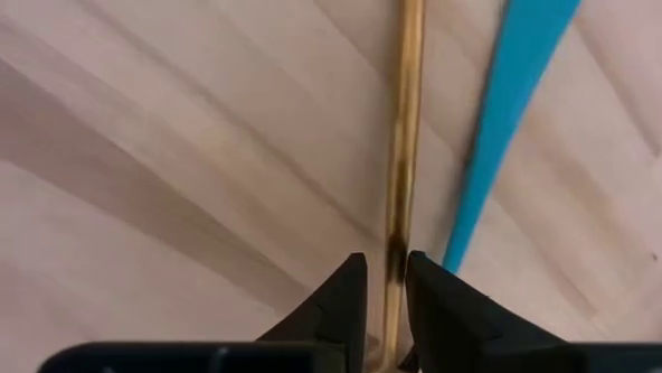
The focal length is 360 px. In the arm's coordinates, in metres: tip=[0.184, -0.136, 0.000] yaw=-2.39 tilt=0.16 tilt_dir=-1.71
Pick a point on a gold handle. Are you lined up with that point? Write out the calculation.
Gold handle: pixel (397, 240)
Going straight down, the gripper lands at: (385, 255)
Offset right in the image ≈ 0.003 m
Offset up in the image ≈ 0.005 m
Image right, in the arm's axes = (cos(yaw), sin(yaw)) = (cos(-2.39), sin(-2.39)) = (-0.731, -0.683)
Image up, in the arm's axes = (-sin(yaw), cos(yaw)) = (0.683, -0.731)
Move = offset right · image right + offset up · image up = 0.003 · (-0.731, -0.683) + 0.005 · (0.683, -0.731) = (0.001, -0.006) m
New position = tip + move = (0.184, -0.136) + (0.001, -0.006) = (0.185, -0.142) m
Distance to move = √(0.001² + (-0.006)²) = 0.006 m
Lined up (within 0.02 m)? 0.006 < 0.02, so yes
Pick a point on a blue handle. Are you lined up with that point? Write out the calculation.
Blue handle: pixel (503, 125)
Going straight down, the gripper lands at: (385, 255)
Offset right in the image ≈ 0.038 m
Offset up in the image ≈ 0.040 m
Image right, in the arm's axes = (cos(yaw), sin(yaw)) = (cos(-2.39), sin(-2.39)) = (-0.731, -0.683)
Image up, in the arm's axes = (-sin(yaw), cos(yaw)) = (0.683, -0.731)
Move = offset right · image right + offset up · image up = 0.038 · (-0.731, -0.683) + 0.040 · (0.683, -0.731) = (0.000, -0.055) m
New position = tip + move = (0.184, -0.136) + (0.000, -0.055) = (0.184, -0.191) m
Distance to move = √(0.000² + (-0.055)²) = 0.055 m
Lined up (within 0.02 m)? 0.055 ≥ 0.02, so no
